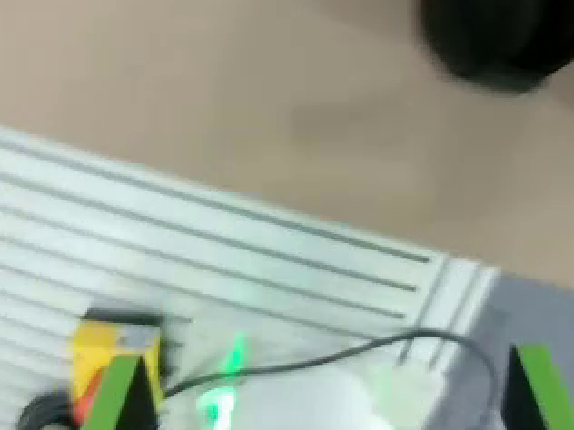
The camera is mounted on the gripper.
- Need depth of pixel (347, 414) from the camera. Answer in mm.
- 549 mm.
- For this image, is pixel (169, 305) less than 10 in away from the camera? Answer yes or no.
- No.
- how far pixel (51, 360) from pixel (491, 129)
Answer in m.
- 0.478 m.
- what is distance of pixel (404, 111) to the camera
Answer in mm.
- 348 mm.
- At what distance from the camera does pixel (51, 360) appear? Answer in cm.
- 61.7 cm.
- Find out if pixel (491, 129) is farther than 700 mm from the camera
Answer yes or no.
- No.
